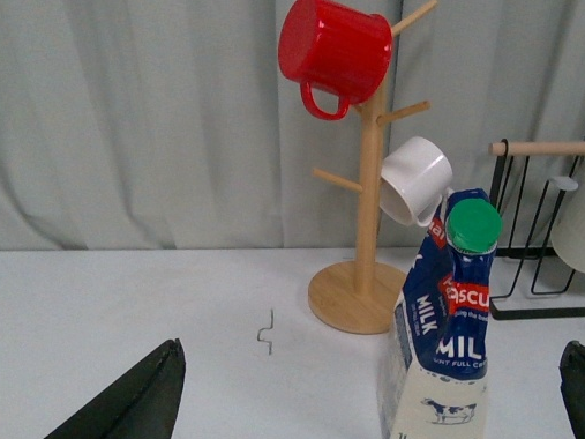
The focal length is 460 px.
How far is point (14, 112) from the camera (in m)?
0.492
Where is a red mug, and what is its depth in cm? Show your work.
Position in the image: (334, 46)
Edge pixels: (313, 114), (348, 7)
Apparent span = √((348 - 313)² + (114 - 7)²) = 113 px
True span ≈ 8.3 cm
Depth = focal length · true span / apparent span = 460 · 8.3 / 113 = 33.8 cm
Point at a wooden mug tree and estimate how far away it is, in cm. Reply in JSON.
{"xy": [353, 292], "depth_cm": 51.7}
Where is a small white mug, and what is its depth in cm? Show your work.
Position in the image: (415, 171)
Edge pixels: (393, 218), (432, 142)
Apparent span = √((432 - 393)² + (218 - 142)²) = 85 px
True span ≈ 8.6 cm
Depth = focal length · true span / apparent span = 460 · 8.6 / 85 = 46.5 cm
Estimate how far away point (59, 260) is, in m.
0.607
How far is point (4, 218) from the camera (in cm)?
57.8
